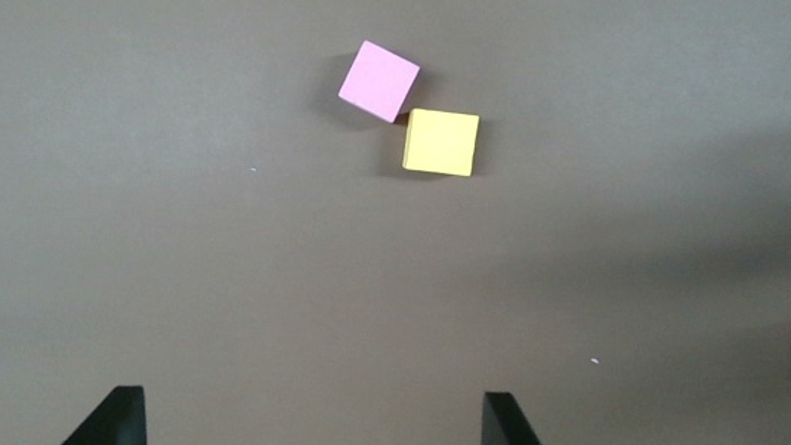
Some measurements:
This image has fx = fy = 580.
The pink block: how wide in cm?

The pink block measures 6.0 centimeters across.

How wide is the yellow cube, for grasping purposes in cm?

Measured across, the yellow cube comes to 6.5 centimeters.

